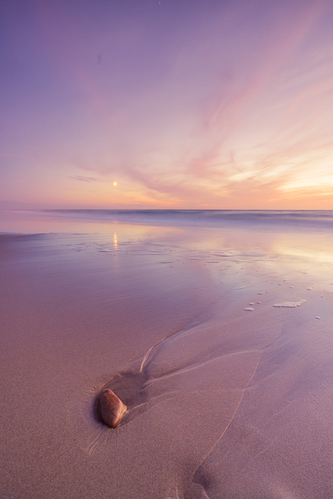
Along the viewing direction, how far away is the brown stone near (110, 408)?
Answer:
76.1 centimetres
Is the width of the brown stone near (110, 408) above 9 centimetres? Yes or no?
Answer:
no
